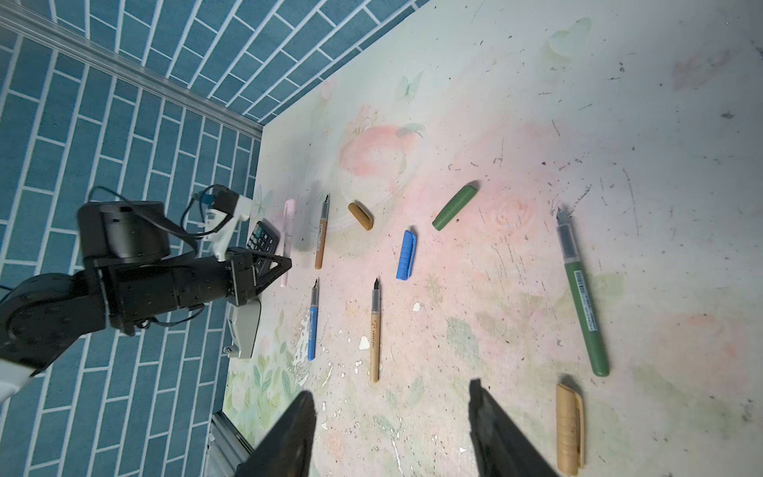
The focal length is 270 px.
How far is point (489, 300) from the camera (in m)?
0.265
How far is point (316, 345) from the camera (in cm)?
44.1
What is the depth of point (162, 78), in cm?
61.2
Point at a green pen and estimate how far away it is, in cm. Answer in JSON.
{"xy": [582, 297], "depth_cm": 20.7}
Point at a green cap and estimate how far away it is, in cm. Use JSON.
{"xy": [454, 207], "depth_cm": 29.5}
